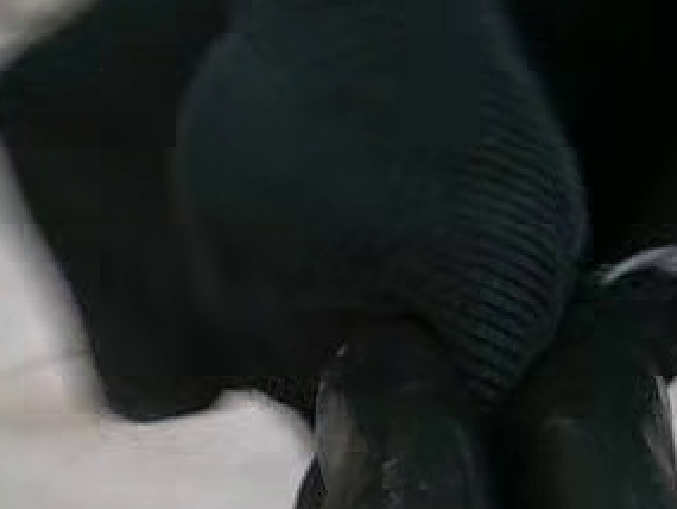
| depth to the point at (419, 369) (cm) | 7.6 |
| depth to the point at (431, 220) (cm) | 8.6 |
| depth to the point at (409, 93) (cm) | 9.1 |
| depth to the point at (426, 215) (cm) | 8.7 |
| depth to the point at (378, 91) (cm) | 9.2 |
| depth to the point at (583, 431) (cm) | 6.7 |
